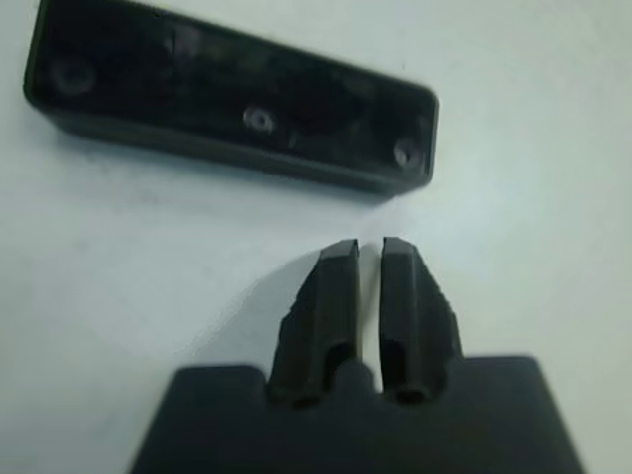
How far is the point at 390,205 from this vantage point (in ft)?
0.399

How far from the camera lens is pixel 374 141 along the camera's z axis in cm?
10.5

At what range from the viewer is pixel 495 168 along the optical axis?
0.132m

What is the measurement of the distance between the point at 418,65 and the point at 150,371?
113mm

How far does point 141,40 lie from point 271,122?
2.9 cm

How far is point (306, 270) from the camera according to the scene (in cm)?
11.4

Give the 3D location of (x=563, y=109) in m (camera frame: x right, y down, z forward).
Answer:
(0.087, -0.045, 0.142)

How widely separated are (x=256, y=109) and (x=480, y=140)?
74 mm

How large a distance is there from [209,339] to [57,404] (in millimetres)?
34

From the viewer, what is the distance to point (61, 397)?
97 millimetres

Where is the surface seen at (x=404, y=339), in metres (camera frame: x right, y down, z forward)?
(0.016, 0.019, 0.076)

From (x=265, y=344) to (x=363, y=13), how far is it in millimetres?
98

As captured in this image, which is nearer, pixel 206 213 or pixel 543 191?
pixel 206 213

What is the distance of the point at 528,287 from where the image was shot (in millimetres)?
129

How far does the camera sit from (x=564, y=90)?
143 mm

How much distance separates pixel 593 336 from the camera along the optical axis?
0.440ft

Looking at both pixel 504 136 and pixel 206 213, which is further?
pixel 504 136

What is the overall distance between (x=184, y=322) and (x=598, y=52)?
0.556 feet

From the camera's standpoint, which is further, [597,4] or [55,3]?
[597,4]

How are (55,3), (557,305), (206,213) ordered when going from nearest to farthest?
(55,3)
(206,213)
(557,305)

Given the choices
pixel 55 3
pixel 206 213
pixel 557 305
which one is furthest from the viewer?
pixel 557 305

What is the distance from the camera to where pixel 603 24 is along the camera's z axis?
0.151 meters

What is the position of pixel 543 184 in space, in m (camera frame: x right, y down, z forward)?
(0.077, -0.018, 0.136)
